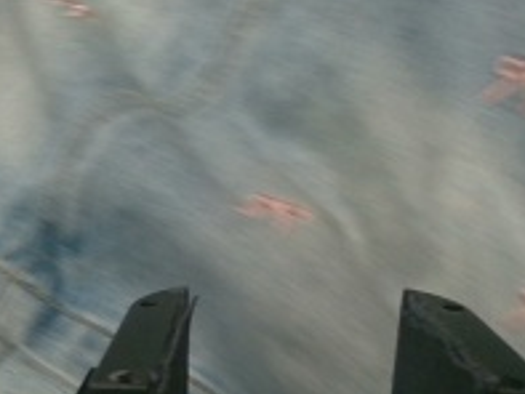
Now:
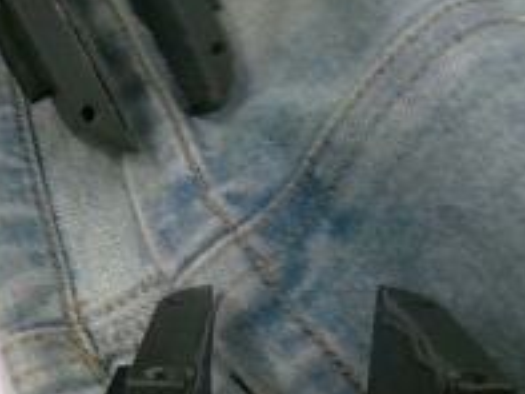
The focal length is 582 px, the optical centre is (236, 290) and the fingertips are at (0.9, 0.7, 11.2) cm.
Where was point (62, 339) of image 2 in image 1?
out of view
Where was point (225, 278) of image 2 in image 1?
[16, 309]
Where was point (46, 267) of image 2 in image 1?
out of view
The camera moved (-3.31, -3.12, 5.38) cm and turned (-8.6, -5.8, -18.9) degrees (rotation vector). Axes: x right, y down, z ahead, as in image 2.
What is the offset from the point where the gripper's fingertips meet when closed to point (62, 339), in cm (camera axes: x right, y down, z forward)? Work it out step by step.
In image 1: out of view, so can't triangulate
Depth ~ 9.8 cm
Right of the camera = (x - centre x) * depth / focal length = (62 - 236) * 9.8 / 582 = -2.9 cm
Down from the camera = (y - centre y) * depth / focal length = (339 - 290) * 9.8 / 582 = 0.8 cm
Offset = (right, down, depth) - fingertips = (-2.9, 0.8, 9.8) - (0.9, 0.7, 11.2) = (-3.8, 0.1, -1.4) cm
Between the fingers? maybe
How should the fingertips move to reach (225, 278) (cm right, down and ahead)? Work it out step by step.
In image 1: (16, 309)
Lens distortion: small
With the camera's turn undone = (16, 309) rotated by (8.6, 5.8, 18.9) degrees = (97, 162)
Shift in x = 97 - 225 = -128 px
Pixels from centre = 97 - 236 = -139 px
Depth = (focal length * move right - pixels from centre * move ahead) / shift = (582 * (-3.31) - (-139) * 5.38) / (-128) = (-1926.42 - (-747.82)) / (-128) = -1178.6 / (-128) = 9.2 cm
Right of the camera = (x - centre x) * depth / focal length = (225 - 236) * 9.2 / 582 = -0.2 cm
Down from the camera = (y - centre y) * depth / focal length = (278 - 290) * 9.2 / 582 = -0.2 cm
Offset = (right, down, depth) - fingertips = (-0.2, -0.2, 9.2) - (0.9, 0.7, 11.2) = (-1.1, -0.9, -2.0) cm
Between the fingers? maybe
